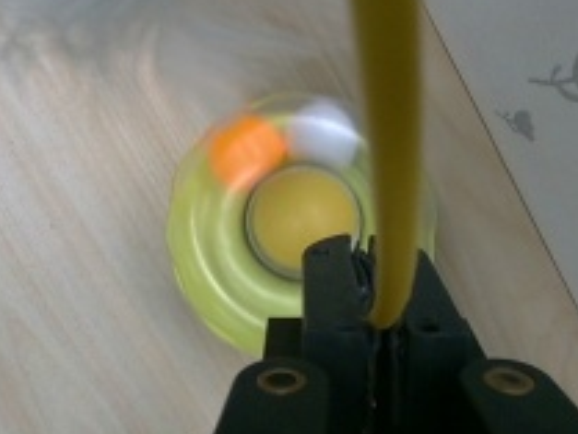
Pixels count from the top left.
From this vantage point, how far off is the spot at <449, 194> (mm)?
About 248 millimetres.

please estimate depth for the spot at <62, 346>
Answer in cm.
About 23.0 centimetres.

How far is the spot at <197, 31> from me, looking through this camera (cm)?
About 24.0 centimetres.

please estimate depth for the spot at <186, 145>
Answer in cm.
About 23.8 centimetres.

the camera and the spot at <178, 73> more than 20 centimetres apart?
Yes.

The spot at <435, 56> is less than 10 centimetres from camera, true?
No.

